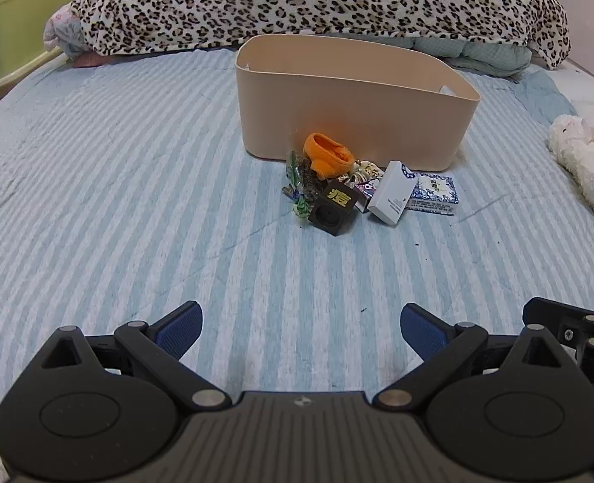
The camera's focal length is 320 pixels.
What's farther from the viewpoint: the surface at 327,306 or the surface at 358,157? The surface at 358,157.
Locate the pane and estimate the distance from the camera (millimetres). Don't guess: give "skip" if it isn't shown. skip
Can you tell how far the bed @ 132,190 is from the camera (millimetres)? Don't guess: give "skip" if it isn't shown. ~327 millimeters.
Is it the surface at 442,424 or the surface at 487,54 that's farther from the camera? The surface at 487,54.
